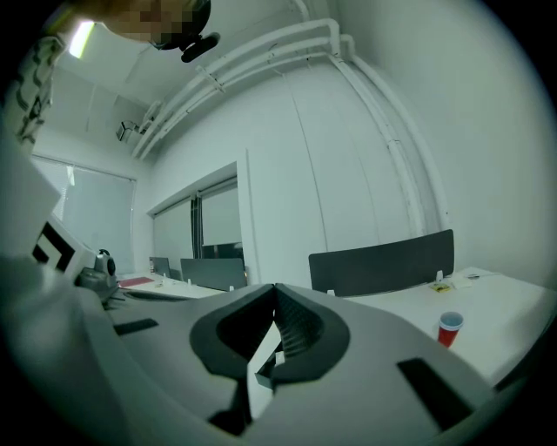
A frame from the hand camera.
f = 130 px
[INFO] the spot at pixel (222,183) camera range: 127 cm.
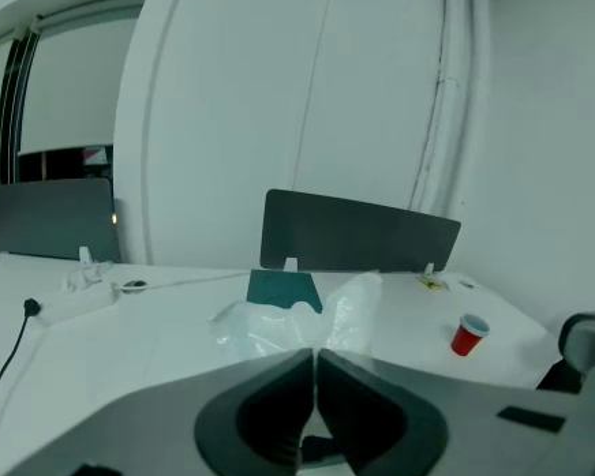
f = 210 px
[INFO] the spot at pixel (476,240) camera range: 82 cm.
